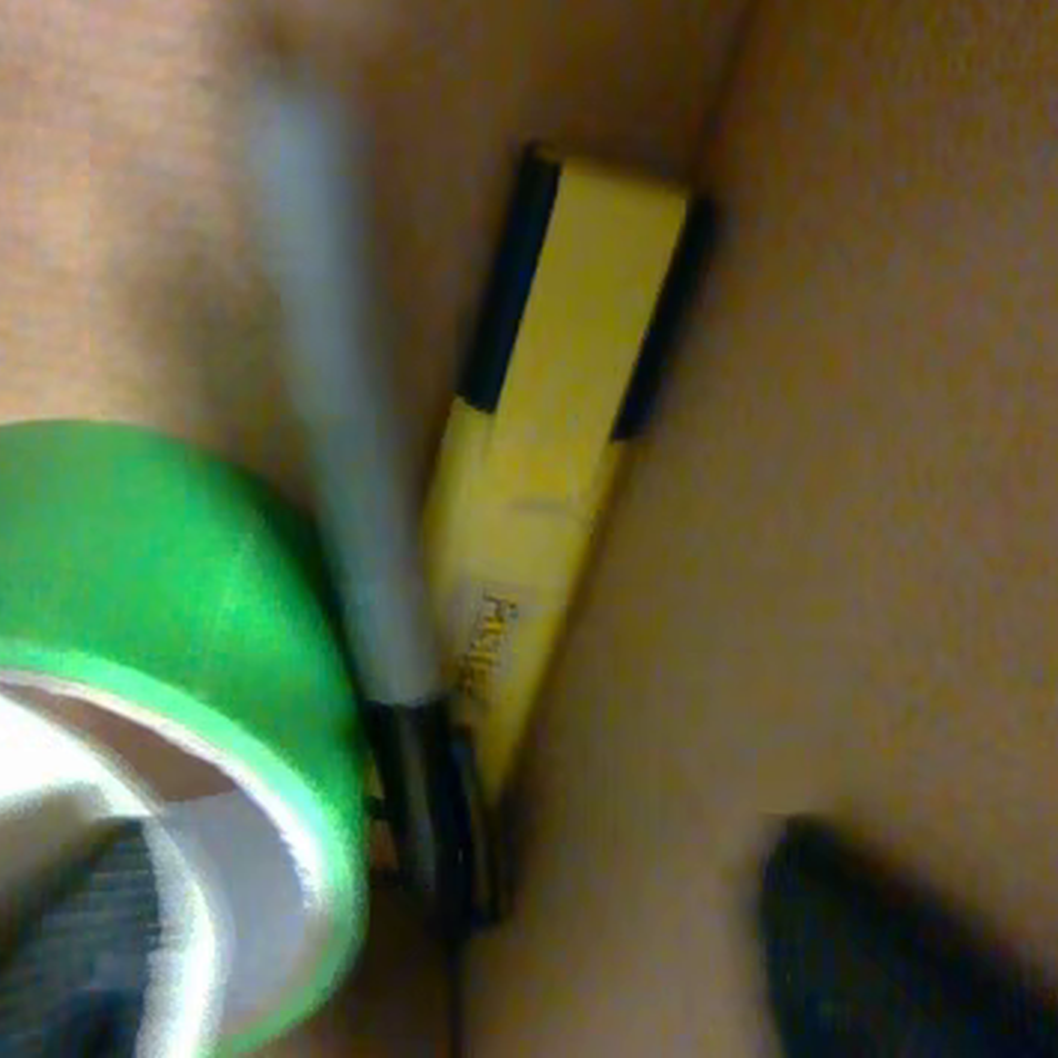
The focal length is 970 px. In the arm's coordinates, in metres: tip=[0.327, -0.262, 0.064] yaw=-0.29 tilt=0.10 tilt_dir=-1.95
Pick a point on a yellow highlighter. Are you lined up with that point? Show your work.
Yellow highlighter: at (606, 227)
Going straight down, the gripper lands at: (472, 561)
Gap right in the picture: about 0.016 m
Gap up in the picture: about 0.049 m
Picture right, in the arm's axes = (cos(yaw), sin(yaw)) = (cos(-0.29), sin(-0.29)) = (0.958, -0.286)
Picture up, in the arm's axes = (-sin(yaw), cos(yaw)) = (0.286, 0.958)
Move = gap right * picture right + gap up * picture up = 0.016 * (0.958, -0.286) + 0.049 * (0.286, 0.958) = (0.029, 0.042) m
Target = tip + move = (0.327, -0.262) + (0.029, 0.042) = (0.356, -0.220) m
Length of the move = sqrt(0.029^2 + 0.042^2) = 0.051 m
Lined up (within 0.02 m)? 0.051 >= 0.02, so no
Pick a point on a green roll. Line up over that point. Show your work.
Green roll: at (70, 561)
Going straight down, the gripper lands at: (472, 561)
Gap right in the picture: about -0.046 m
Gap up in the picture: about 0.017 m
Picture right, in the arm's axes = (cos(yaw), sin(yaw)) = (cos(-0.29), sin(-0.29)) = (0.958, -0.286)
Picture up, in the arm's axes = (-sin(yaw), cos(yaw)) = (0.286, 0.958)
Move = gap right * picture right + gap up * picture up = -0.046 * (0.958, -0.286) + 0.017 * (0.286, 0.958) = (-0.039, 0.029) m
Target = tip + move = (0.327, -0.262) + (-0.039, 0.029) = (0.288, -0.233) m
Length of the move = sqrt((-0.039)^2 + 0.029^2) = 0.049 m
Lined up to begin with (within 0.02 m)? 0.049 >= 0.02, so no
